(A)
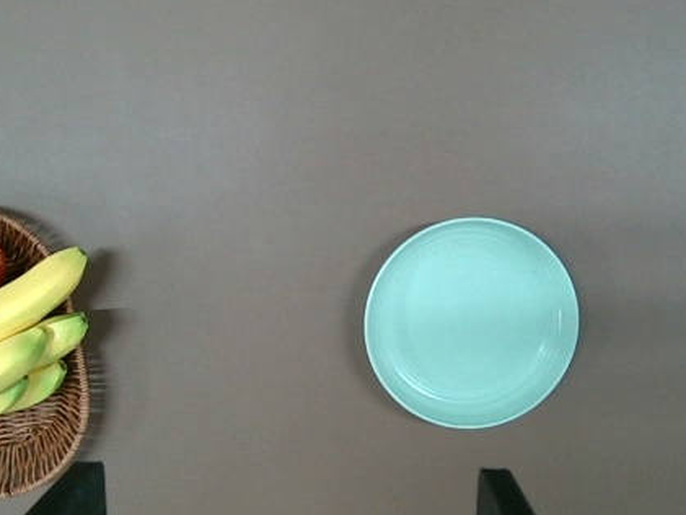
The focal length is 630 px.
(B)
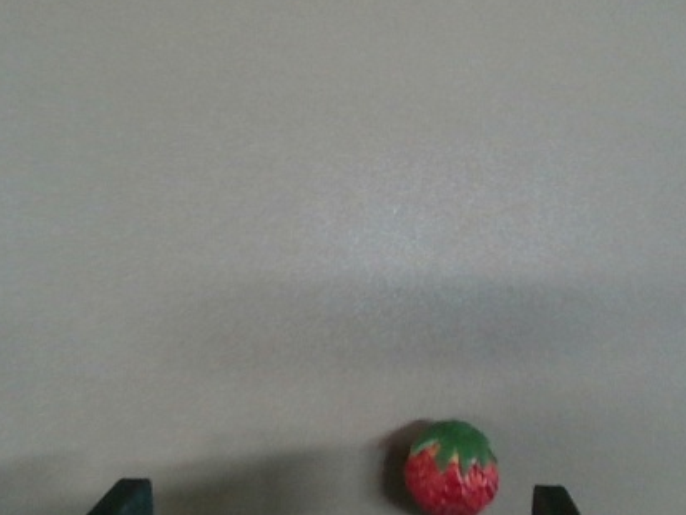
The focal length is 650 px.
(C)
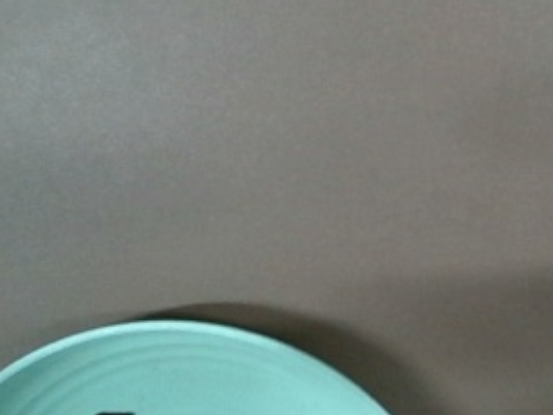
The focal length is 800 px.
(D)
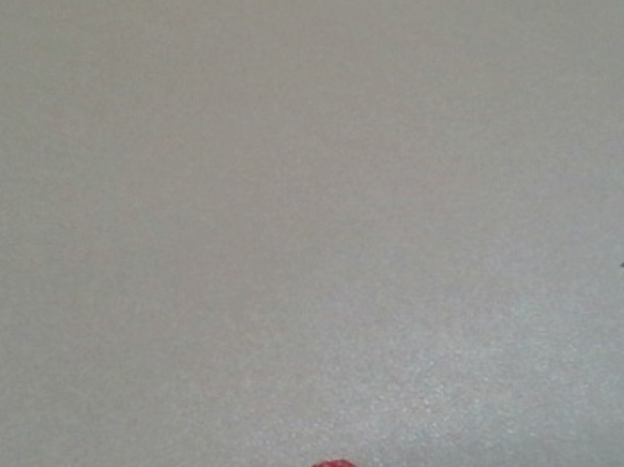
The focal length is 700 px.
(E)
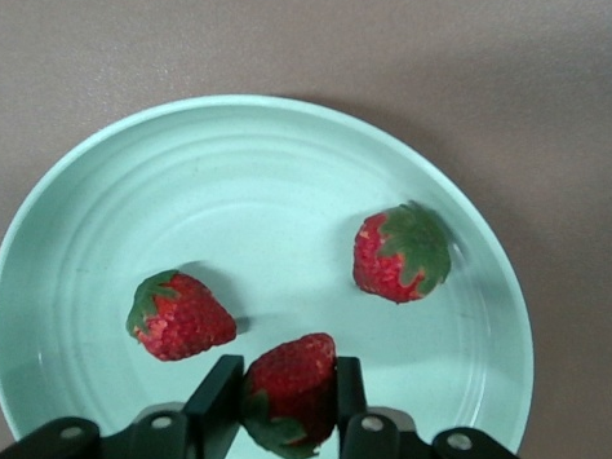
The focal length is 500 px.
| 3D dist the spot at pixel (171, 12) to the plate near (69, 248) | 0.097 meters. |
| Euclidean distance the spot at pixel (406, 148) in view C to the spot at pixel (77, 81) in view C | 0.119 meters. |
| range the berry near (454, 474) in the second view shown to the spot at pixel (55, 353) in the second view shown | 0.128 meters. |
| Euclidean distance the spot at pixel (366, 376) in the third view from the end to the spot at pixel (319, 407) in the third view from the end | 0.020 meters. |
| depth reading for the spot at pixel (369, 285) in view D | 0.190 meters. |
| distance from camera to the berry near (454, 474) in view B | 0.202 meters. |
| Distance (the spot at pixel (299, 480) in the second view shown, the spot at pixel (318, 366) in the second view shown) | 0.038 meters. |
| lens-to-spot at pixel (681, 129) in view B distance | 0.271 meters. |
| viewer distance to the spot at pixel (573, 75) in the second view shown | 0.255 meters. |
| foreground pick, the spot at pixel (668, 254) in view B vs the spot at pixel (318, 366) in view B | The spot at pixel (318, 366) in view B. |
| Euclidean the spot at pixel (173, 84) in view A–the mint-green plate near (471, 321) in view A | 0.357 meters. |
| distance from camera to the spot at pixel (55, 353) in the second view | 0.194 meters. |
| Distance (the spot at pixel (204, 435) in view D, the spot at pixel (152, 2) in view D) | 0.128 meters. |
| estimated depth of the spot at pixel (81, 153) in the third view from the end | 0.300 meters. |
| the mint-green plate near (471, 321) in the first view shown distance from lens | 0.604 meters. |
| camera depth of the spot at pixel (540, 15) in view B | 0.251 meters. |
